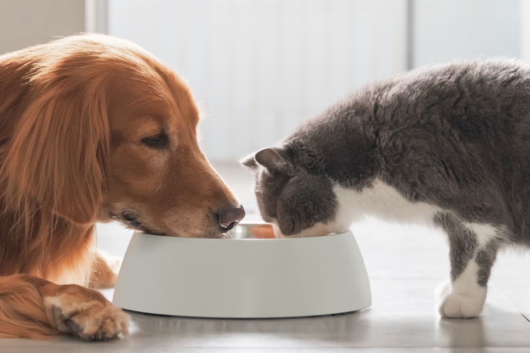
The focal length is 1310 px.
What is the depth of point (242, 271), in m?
1.166
